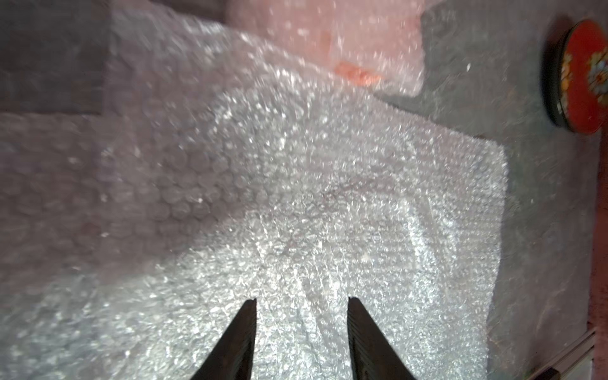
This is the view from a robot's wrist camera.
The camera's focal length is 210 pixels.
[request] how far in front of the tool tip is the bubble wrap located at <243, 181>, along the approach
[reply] 7.4 centimeters
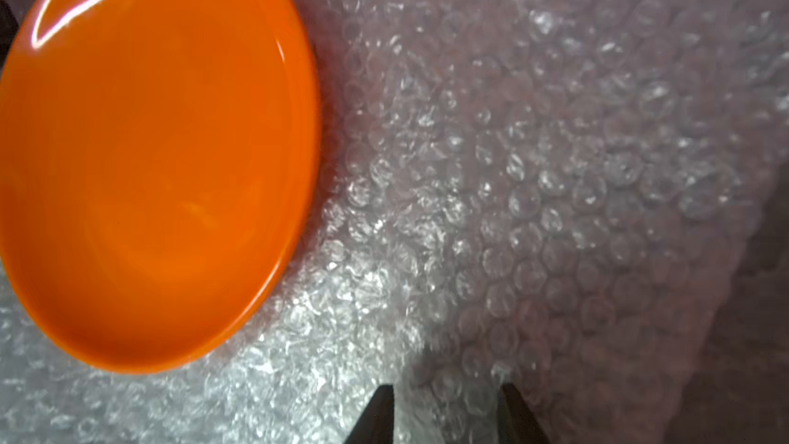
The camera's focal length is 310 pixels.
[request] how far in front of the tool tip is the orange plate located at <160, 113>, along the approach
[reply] 6.8 centimeters
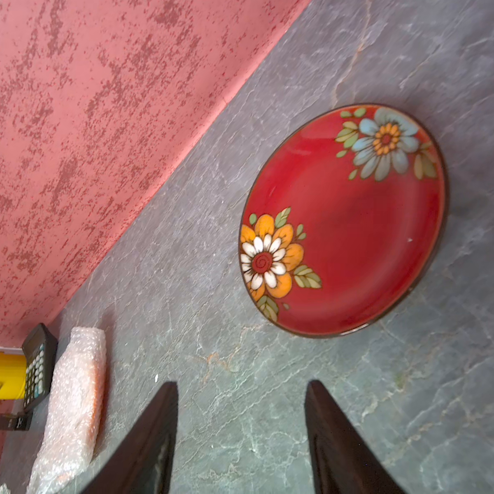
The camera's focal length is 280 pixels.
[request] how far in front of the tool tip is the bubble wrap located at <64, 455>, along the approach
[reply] 13.2 centimeters
